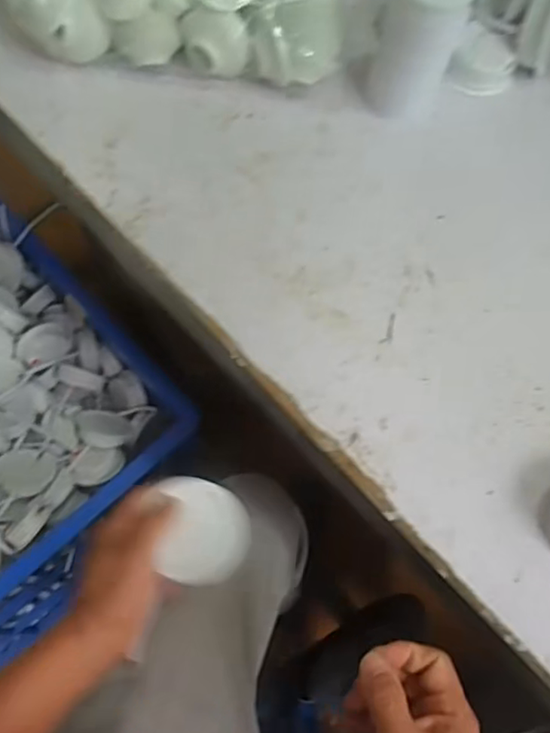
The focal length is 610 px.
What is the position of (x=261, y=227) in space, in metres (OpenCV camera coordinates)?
(-0.012, -0.110, 0.510)

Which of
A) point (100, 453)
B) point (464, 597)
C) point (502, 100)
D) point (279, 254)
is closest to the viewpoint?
point (464, 597)

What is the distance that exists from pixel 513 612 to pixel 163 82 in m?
0.52

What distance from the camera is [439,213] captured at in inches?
20.89

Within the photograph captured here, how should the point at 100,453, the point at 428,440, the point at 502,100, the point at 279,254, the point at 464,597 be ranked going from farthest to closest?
the point at 100,453 > the point at 502,100 > the point at 279,254 > the point at 428,440 > the point at 464,597

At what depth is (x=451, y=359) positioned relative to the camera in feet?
1.55

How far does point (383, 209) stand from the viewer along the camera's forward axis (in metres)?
0.53

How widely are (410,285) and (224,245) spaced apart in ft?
0.50

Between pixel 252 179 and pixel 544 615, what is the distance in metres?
0.40

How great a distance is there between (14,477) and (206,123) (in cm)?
49.2

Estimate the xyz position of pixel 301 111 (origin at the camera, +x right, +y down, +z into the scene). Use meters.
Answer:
(0.023, -0.220, 0.565)

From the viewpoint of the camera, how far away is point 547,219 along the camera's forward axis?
53.3 cm

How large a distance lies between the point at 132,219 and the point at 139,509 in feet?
0.78

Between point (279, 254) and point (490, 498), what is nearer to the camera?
point (490, 498)

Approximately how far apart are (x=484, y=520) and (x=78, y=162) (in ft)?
1.42

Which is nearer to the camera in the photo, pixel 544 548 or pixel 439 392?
pixel 544 548

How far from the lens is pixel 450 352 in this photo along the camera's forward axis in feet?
1.56

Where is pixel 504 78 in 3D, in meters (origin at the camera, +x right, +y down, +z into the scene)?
(0.204, -0.252, 0.582)

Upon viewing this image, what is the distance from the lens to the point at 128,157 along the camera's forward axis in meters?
0.53

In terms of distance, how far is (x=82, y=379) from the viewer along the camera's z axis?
863 millimetres

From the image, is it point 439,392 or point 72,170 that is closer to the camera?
point 439,392

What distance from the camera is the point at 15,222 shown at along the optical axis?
0.88 meters

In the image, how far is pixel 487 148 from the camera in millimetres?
554
